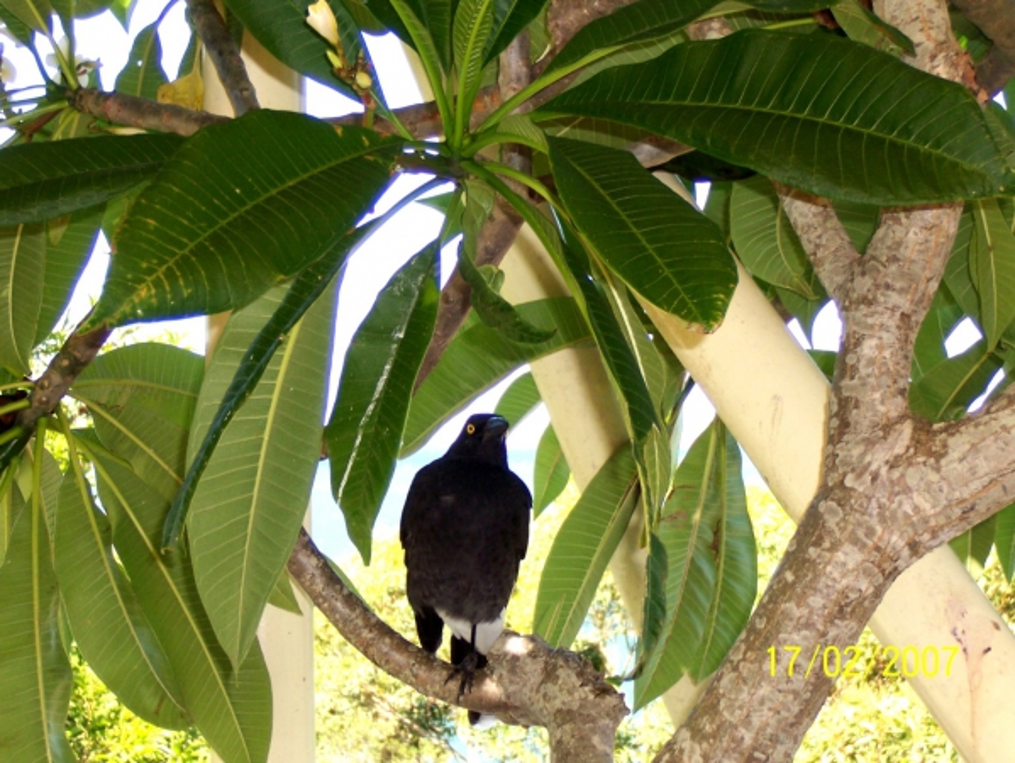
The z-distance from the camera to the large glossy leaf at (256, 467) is 1.58m.
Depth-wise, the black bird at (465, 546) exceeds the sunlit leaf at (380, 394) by 0.91m.
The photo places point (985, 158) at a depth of 1.27m.
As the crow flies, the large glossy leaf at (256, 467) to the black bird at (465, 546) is 0.85m.
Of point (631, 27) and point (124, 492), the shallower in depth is point (631, 27).
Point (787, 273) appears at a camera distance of 1.98m.
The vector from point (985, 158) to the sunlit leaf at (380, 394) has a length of 0.57m.
